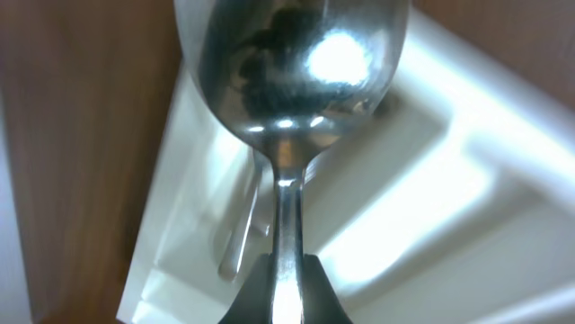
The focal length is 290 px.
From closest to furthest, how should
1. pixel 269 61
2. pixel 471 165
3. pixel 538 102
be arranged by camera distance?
pixel 269 61 < pixel 538 102 < pixel 471 165

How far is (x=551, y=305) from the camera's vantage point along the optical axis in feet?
0.681

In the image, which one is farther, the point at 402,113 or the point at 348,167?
the point at 348,167

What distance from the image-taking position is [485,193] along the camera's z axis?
0.179 meters

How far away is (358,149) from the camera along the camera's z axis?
18.8 centimetres

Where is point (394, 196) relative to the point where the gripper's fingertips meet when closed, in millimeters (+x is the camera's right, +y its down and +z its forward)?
(76, -10, 107)

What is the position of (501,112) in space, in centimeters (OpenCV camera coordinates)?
(11.5, -2.6, 15.3)

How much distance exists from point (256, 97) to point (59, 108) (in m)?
0.281

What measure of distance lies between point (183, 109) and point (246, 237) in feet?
0.454

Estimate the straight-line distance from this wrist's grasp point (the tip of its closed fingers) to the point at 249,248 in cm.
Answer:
17.7

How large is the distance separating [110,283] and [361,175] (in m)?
0.445

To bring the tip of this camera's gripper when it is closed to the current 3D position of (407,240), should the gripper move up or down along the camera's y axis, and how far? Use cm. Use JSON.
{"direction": "down", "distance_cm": 2.5}

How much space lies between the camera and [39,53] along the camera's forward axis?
0.235 m

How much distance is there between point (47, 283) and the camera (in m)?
0.540

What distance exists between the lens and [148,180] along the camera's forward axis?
278 millimetres

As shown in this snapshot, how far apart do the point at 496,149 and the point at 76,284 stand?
2.034ft

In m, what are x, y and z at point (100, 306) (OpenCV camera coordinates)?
(-0.330, 0.260, 0.516)

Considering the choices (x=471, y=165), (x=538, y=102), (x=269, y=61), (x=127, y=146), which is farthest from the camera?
(x=127, y=146)

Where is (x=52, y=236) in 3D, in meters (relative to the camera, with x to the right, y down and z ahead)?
(-0.338, 0.110, 0.420)

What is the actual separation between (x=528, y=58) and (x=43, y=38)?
32.0 centimetres

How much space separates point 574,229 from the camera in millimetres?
175

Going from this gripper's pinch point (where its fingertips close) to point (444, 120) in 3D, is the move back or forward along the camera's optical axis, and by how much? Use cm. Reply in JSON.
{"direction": "forward", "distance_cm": 6.9}

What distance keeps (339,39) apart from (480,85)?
0.411 ft

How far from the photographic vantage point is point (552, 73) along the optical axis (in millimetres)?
139

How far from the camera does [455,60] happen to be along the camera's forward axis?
0.484 ft

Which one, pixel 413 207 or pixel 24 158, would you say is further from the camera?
pixel 24 158

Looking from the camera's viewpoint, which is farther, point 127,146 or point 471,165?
point 127,146
